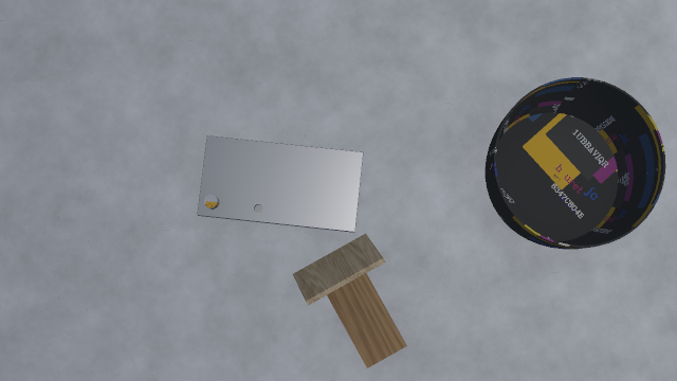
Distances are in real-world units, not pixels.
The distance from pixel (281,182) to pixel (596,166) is 37 cm.
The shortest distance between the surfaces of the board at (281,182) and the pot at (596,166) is 14 cm.
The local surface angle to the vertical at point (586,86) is 1 deg.
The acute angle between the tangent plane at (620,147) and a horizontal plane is 79 deg.
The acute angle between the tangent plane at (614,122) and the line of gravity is 7 deg.
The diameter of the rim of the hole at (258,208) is 1 cm.
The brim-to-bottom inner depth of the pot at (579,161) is 12 cm.
